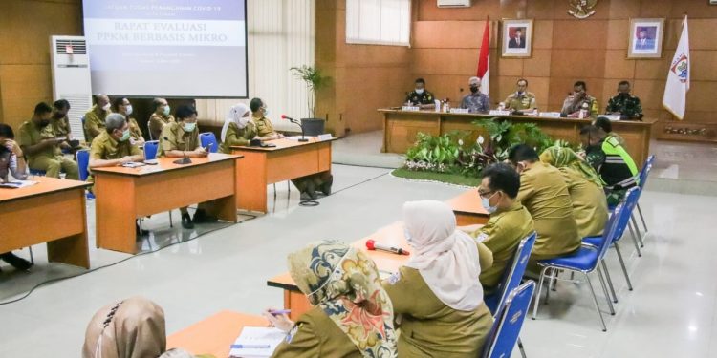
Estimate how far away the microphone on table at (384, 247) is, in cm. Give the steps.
Endpoints: (365, 245), (409, 252)
Physical span ≈ 23.6 cm
Span in the image = √((409 − 365)² + (252 − 245)²) = 45 px
Focal length ≈ 640 px
Distance = focal length × physical span / span in the image = 640 × 23.6 / 45 = 335.6 cm
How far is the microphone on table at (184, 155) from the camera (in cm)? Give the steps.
Endpoints: (165, 154), (191, 162)
Physical span ≈ 24.6 cm
Span in the image = √((191 − 165)² + (162 − 154)²) = 27 px
Distance = focal length × physical span / span in the image = 640 × 24.6 / 27 = 583.1 cm
